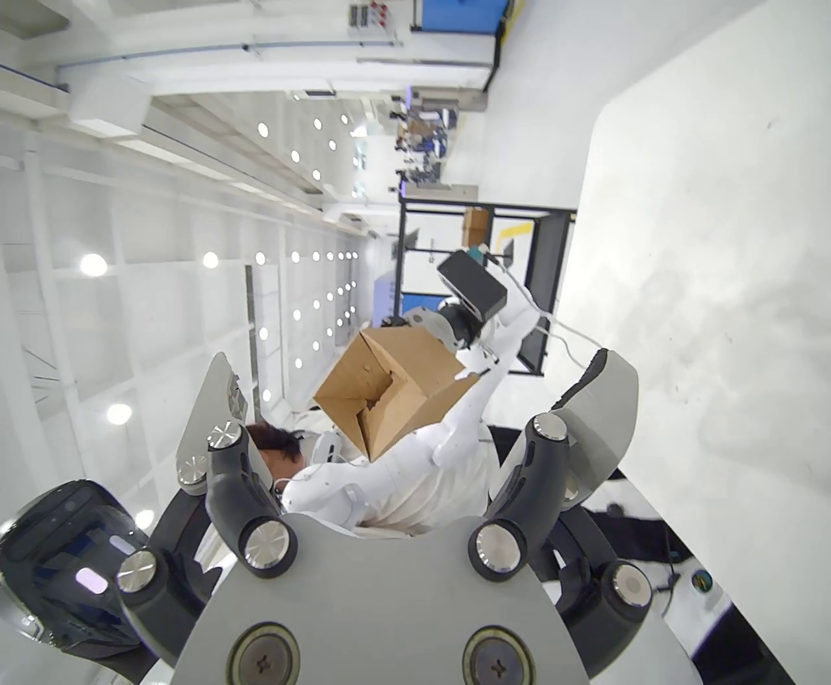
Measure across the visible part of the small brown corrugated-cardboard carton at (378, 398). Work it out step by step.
Physical size ~ 13.1 cm
Endpoints: (345, 434), (435, 338)
Size in pixels = sqrt((435 - 345)**2 + (434 - 338)**2) = 132 px
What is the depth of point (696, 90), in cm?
35.2
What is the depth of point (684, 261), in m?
0.380
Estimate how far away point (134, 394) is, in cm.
346.8
